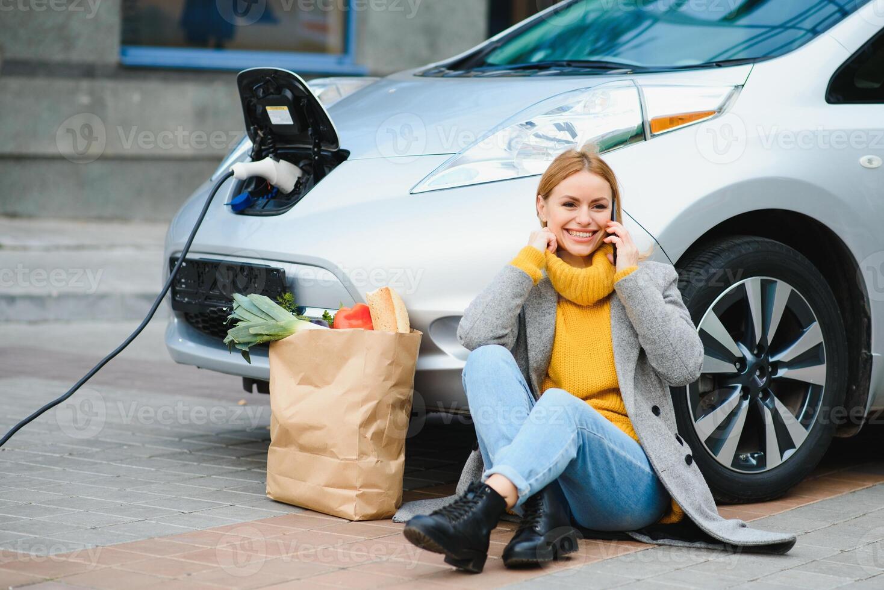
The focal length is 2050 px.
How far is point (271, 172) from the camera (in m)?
6.615
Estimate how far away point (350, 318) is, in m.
5.832
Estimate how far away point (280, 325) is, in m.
5.876
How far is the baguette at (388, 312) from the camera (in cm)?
576.1
